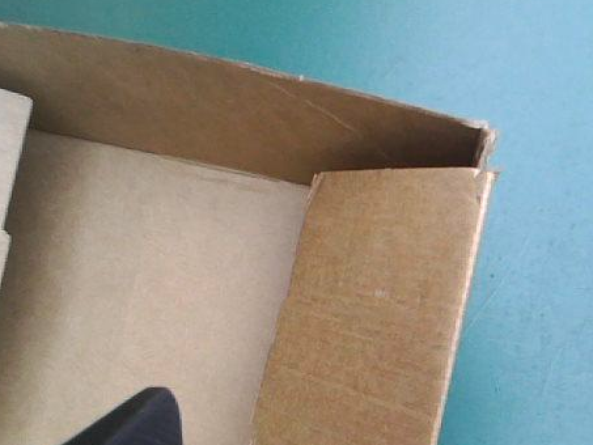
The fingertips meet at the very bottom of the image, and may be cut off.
Taken left-right from the claw, the brown board box near (x=244, y=237) is located 2.9 inches left.
The remaining forward travel before the fingers are even with the brown board box near (x=244, y=237) is 8.4 inches.
